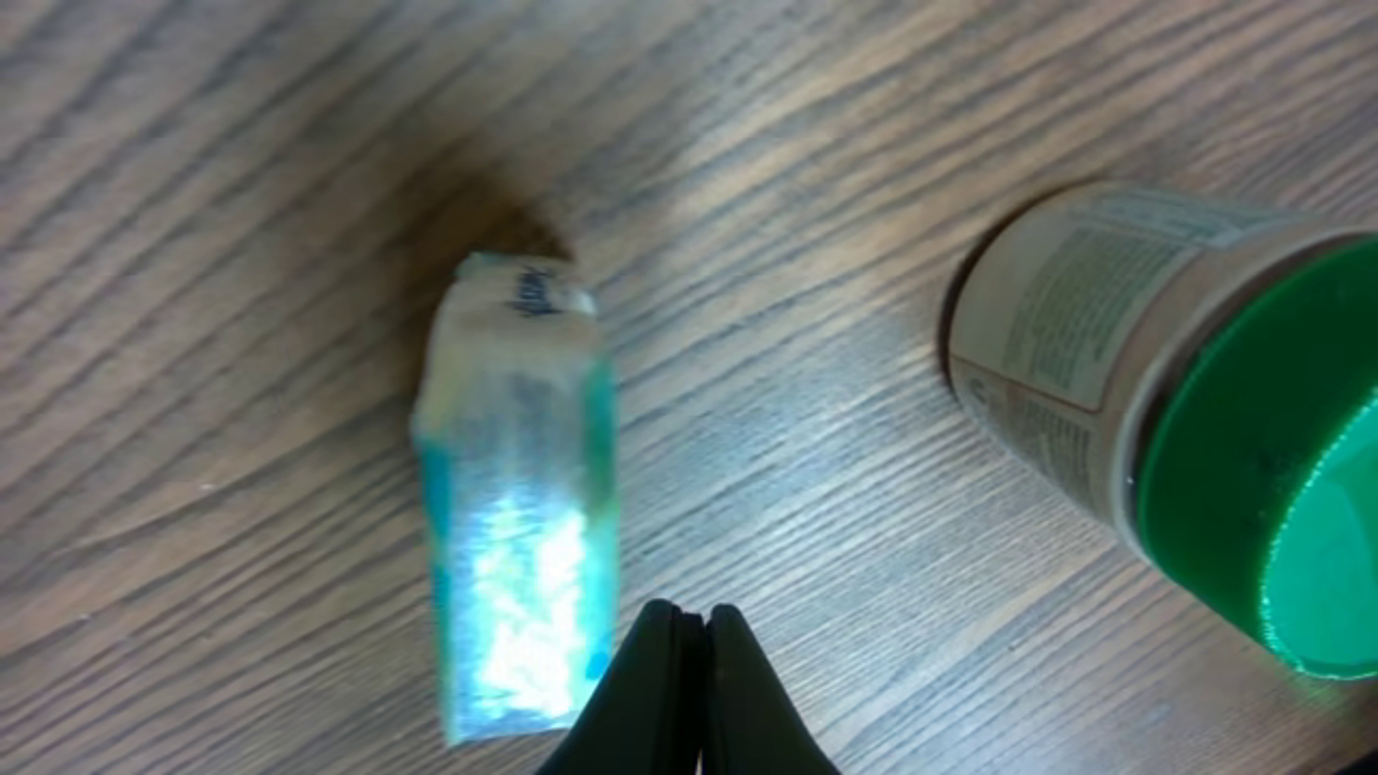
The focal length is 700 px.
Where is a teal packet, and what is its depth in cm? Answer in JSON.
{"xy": [513, 420], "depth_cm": 10.1}
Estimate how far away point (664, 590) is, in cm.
18.1
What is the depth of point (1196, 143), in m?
0.160
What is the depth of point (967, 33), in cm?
13.9
